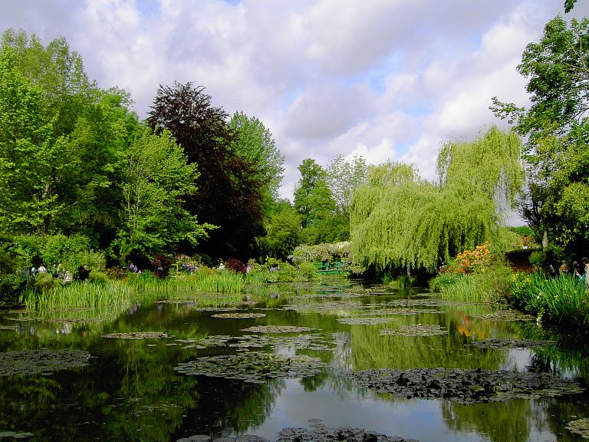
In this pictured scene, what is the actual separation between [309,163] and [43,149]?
42.9 metres

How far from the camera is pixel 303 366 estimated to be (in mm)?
7195

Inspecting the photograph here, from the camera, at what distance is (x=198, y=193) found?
27.8 meters

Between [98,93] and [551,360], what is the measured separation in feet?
89.7

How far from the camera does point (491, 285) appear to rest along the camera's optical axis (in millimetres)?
15938

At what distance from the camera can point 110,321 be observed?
1209 cm

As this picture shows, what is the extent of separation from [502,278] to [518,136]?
11.6 meters

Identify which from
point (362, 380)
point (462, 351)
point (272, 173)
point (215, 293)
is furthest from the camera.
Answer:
point (272, 173)

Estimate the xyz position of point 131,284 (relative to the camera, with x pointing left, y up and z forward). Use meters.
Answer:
(6.54, -2.54, 20.75)

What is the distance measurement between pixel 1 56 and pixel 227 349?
17.6 m

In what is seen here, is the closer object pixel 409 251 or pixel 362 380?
pixel 362 380

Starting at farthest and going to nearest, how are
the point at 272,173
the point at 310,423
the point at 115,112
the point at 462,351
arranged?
the point at 272,173, the point at 115,112, the point at 462,351, the point at 310,423

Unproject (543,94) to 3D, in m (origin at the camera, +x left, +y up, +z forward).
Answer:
(-11.37, 5.77, 23.62)

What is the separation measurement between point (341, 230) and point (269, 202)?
7.57 metres

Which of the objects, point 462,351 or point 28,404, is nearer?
point 28,404

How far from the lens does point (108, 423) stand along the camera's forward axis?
4.79 meters

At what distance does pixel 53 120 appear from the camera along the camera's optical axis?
64.4 ft

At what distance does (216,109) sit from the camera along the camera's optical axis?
101 ft

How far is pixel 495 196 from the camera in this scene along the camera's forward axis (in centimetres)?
2378

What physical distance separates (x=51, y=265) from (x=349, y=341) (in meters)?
11.7

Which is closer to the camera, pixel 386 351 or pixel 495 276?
pixel 386 351

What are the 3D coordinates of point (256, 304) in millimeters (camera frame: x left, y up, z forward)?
(1219, -2671, 16594)

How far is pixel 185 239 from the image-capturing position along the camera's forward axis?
28.7 m
